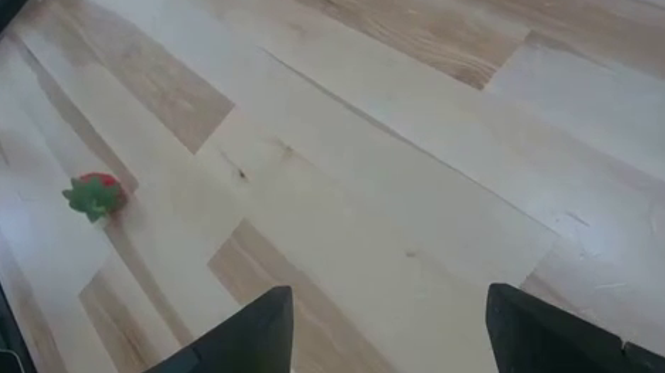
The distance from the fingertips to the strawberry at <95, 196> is 11.3 inches.
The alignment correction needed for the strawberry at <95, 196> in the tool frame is 7.4 inches left and 1.6 inches down.
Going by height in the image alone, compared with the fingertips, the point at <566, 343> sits lower.
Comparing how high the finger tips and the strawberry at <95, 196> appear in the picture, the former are lower.
